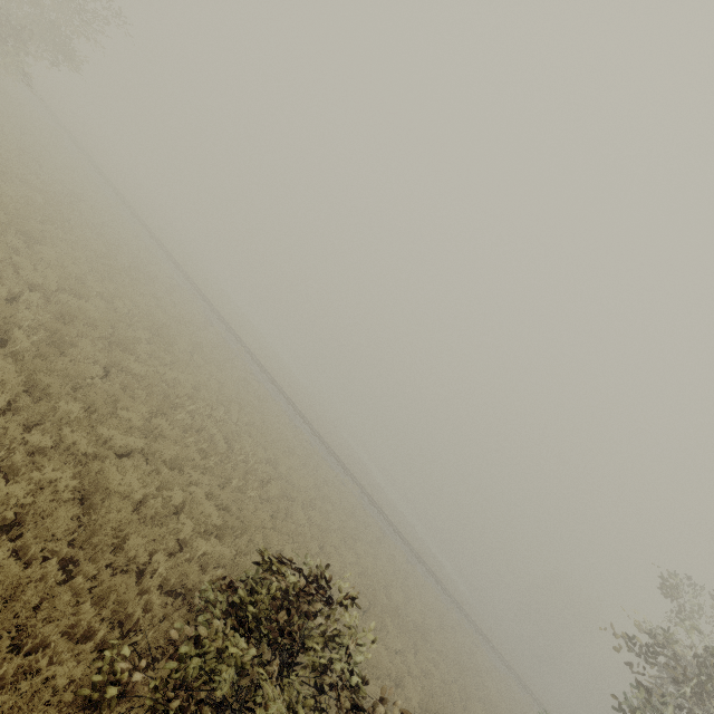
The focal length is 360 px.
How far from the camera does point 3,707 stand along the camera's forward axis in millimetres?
3703

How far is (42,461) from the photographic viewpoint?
6.26m

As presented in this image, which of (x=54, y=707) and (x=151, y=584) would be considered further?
(x=151, y=584)

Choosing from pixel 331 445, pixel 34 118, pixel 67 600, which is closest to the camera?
pixel 67 600

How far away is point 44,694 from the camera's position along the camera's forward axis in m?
3.86

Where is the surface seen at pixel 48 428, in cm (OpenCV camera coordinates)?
(-585, 136, 677)

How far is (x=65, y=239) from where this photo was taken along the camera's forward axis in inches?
560

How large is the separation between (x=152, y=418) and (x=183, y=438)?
6.36ft

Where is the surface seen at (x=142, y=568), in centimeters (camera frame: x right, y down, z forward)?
(-405, 399, 673)

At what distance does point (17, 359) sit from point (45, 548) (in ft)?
13.1

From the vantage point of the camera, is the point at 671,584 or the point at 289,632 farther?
the point at 671,584

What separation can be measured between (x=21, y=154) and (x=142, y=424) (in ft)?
52.3

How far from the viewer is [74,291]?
11.2 m

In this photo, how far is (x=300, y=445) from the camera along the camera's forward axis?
2414 centimetres

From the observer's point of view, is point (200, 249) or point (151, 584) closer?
point (151, 584)

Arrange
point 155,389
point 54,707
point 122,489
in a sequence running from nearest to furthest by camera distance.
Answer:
point 54,707
point 122,489
point 155,389

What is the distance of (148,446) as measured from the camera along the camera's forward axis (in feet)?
30.4

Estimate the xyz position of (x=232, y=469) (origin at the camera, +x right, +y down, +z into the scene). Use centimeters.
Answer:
(-412, 371, 1182)
